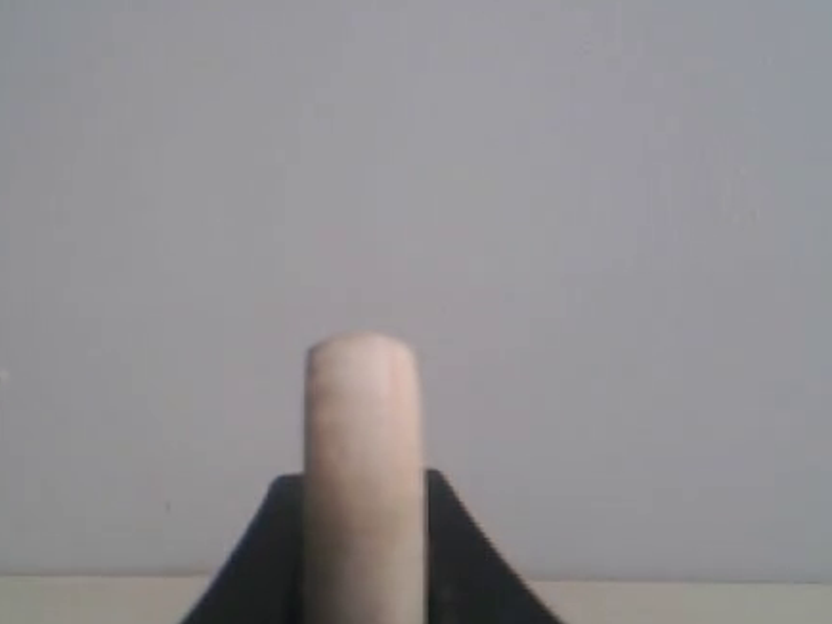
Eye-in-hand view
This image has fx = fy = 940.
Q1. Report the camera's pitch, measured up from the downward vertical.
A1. 65 degrees

